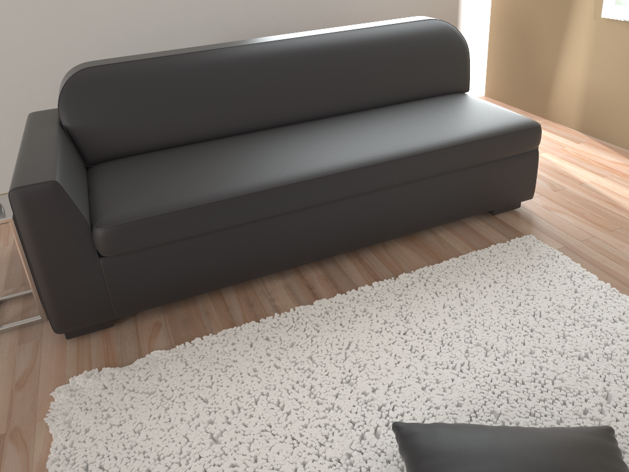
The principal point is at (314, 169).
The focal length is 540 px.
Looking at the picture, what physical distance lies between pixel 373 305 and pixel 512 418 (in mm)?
636

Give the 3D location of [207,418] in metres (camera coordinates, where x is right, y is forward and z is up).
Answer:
(-0.32, 1.62, -0.75)

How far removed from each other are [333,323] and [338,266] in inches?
16.1

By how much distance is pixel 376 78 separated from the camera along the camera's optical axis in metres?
2.76

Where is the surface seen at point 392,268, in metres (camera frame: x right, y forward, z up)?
(0.33, 2.30, -0.43)

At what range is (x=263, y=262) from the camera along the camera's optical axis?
2.18 m

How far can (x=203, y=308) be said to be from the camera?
2.14m

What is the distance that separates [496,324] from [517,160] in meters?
0.91

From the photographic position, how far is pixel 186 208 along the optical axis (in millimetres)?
1947

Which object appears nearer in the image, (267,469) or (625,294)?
(267,469)

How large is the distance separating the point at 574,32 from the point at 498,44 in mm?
724

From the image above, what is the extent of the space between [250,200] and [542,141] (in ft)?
7.38

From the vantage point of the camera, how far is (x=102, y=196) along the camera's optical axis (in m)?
2.04

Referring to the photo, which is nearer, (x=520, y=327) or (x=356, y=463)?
(x=356, y=463)

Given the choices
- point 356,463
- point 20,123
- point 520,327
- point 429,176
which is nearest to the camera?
point 356,463

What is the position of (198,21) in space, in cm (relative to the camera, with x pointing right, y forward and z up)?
(-71, 332, 90)

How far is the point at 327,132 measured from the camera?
8.17 feet

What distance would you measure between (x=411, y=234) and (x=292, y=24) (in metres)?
1.72

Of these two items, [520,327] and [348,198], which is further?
[348,198]

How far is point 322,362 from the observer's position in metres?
1.80

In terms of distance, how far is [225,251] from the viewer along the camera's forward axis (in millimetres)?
2096

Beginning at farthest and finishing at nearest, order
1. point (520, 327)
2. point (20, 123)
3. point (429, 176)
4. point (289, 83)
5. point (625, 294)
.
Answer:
point (20, 123) > point (289, 83) > point (429, 176) > point (625, 294) > point (520, 327)

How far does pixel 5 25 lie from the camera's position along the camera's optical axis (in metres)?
2.94
